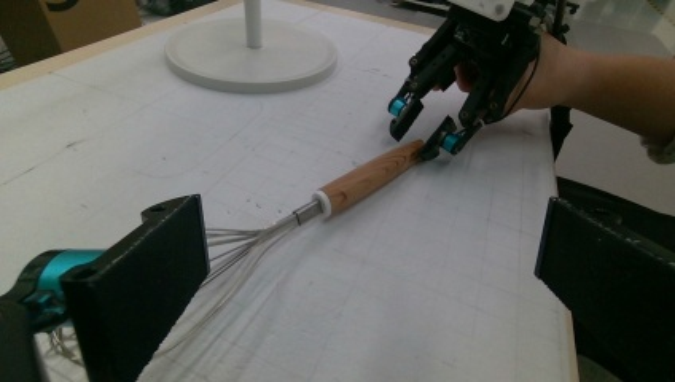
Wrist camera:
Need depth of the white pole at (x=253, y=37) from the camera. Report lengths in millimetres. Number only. 422
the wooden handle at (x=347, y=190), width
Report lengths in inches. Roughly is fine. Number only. 1
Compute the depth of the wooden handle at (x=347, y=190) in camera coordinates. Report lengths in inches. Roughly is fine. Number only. 10
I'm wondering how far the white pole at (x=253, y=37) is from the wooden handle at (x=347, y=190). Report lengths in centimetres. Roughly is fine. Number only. 28
